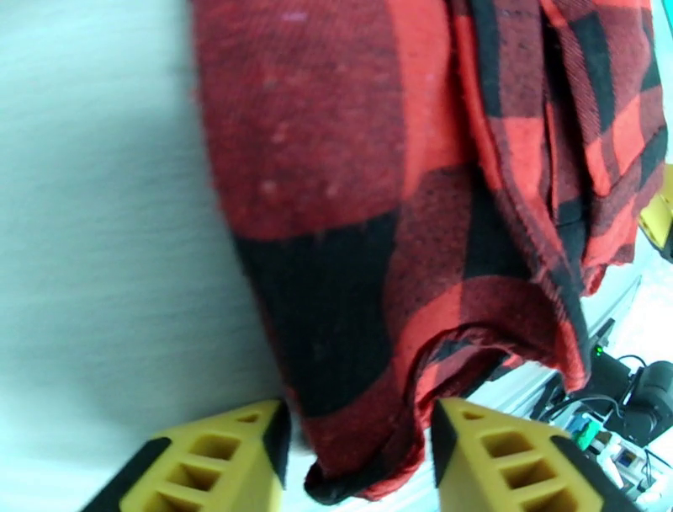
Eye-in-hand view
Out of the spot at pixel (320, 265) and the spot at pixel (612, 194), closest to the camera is the spot at pixel (320, 265).
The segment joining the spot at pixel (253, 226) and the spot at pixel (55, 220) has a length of 39 mm.
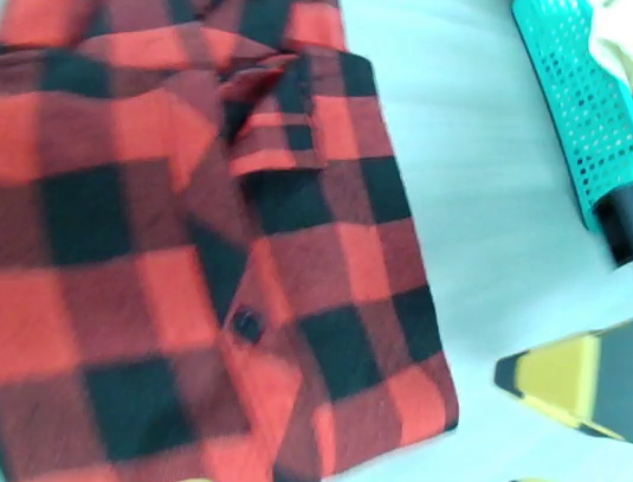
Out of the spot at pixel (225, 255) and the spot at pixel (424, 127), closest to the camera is the spot at pixel (225, 255).
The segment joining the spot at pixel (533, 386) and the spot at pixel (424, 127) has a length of 234 mm.
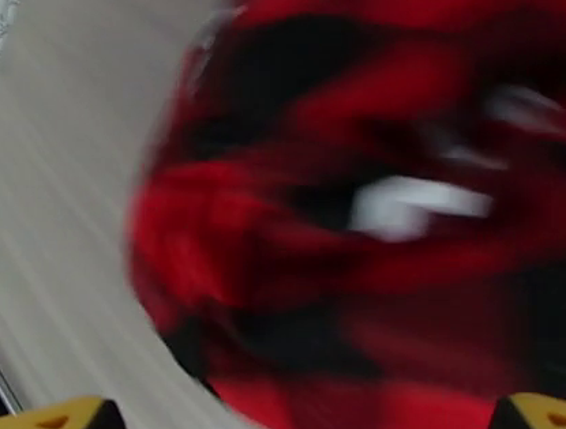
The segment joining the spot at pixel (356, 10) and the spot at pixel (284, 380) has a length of 103 mm.
